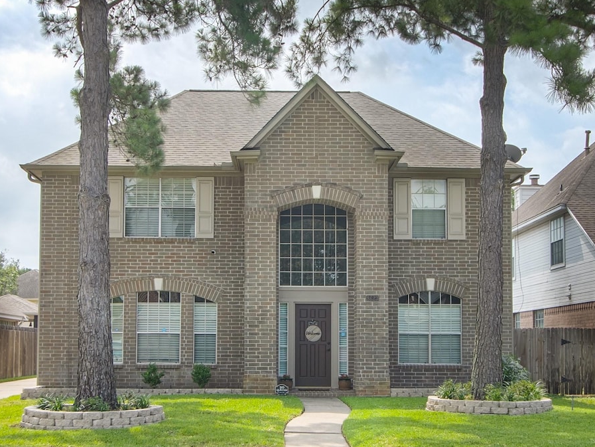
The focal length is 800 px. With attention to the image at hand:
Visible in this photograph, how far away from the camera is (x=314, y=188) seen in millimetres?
19412

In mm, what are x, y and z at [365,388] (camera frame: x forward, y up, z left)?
(18940, -3912, -1618)

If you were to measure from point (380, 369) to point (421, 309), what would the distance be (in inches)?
95.6

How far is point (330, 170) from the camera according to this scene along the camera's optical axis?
64.1ft

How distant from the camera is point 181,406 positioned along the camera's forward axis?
15477 millimetres

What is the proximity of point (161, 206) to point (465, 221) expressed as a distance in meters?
7.91

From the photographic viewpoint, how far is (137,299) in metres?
20.4

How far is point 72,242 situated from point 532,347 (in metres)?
12.7

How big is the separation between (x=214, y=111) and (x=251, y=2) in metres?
7.49

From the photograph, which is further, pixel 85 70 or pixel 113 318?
pixel 113 318

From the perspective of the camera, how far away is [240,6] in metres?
16.2

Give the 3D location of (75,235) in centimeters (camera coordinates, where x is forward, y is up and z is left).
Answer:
(2035, -30, 568)

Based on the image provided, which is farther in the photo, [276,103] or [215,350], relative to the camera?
[276,103]

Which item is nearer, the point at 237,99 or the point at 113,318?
the point at 113,318

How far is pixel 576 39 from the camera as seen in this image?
53.0ft

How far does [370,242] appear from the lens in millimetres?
19285

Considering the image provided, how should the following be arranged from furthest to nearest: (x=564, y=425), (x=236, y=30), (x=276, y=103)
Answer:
(x=276, y=103), (x=236, y=30), (x=564, y=425)

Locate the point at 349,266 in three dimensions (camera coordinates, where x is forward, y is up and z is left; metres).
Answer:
(20.30, -1.09, -1.33)

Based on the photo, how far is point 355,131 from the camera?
1964 cm

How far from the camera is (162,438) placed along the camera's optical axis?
1146 cm

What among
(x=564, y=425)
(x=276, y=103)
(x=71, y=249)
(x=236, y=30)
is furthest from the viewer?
(x=276, y=103)

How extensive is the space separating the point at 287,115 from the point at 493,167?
5.71 m

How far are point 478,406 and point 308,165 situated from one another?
24.5 ft
